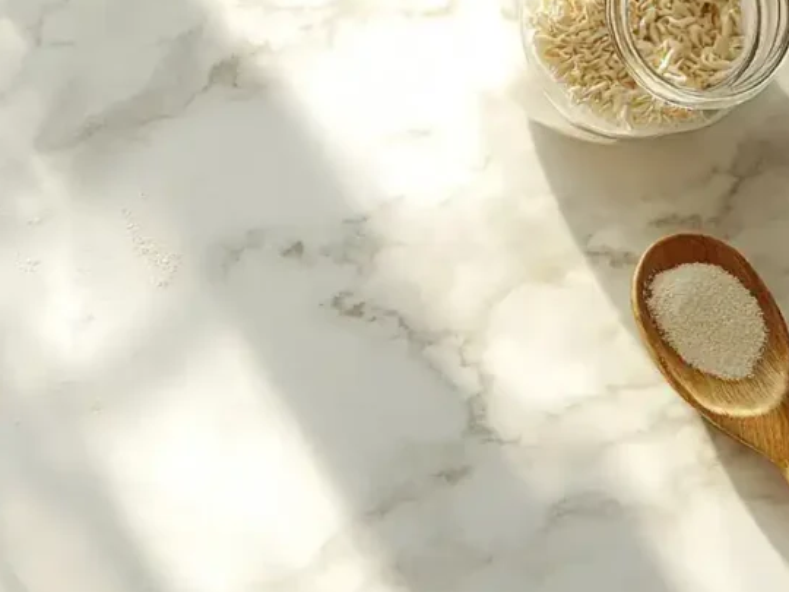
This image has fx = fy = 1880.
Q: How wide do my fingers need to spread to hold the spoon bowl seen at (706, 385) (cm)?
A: 4.6 cm
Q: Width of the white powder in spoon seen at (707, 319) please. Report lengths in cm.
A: 4.5 cm
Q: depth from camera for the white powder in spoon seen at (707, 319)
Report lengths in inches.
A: 25.7 in
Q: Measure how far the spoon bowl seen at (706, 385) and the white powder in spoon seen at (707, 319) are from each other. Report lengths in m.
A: 0.023 m
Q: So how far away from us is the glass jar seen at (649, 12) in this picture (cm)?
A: 63.1 cm
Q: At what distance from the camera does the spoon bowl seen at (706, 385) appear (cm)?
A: 65.3 cm
